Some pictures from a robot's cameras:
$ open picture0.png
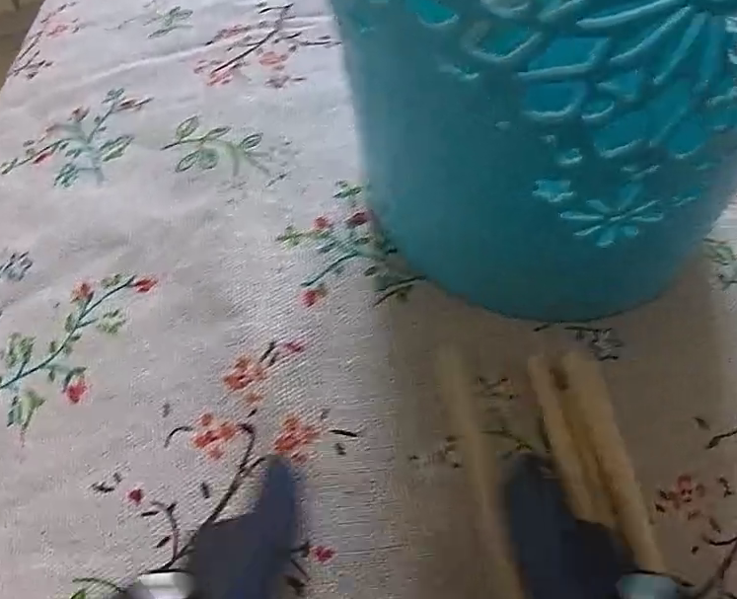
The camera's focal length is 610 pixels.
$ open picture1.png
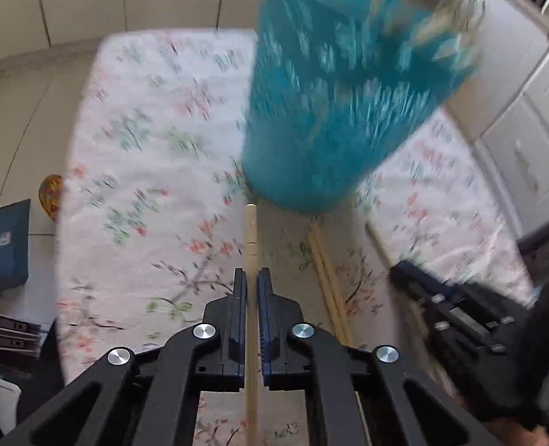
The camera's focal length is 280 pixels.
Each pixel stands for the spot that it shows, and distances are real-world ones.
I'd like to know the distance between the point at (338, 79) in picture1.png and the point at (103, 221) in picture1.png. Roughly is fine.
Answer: 172 mm.
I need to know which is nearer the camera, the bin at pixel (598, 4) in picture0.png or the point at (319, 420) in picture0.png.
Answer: The bin at pixel (598, 4) in picture0.png.
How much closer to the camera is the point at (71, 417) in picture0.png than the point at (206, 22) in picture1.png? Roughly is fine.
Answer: 696 mm.
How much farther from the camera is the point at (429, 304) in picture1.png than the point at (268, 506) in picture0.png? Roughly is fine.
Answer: 65 mm.
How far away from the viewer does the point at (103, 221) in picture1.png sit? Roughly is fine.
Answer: 167 mm.
